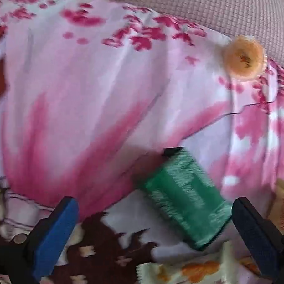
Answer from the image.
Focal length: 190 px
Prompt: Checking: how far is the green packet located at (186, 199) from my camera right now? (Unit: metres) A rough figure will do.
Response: 0.13 metres.

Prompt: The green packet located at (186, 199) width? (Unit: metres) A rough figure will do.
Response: 0.04 metres.

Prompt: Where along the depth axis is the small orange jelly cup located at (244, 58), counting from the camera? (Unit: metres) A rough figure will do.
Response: 0.16 metres.

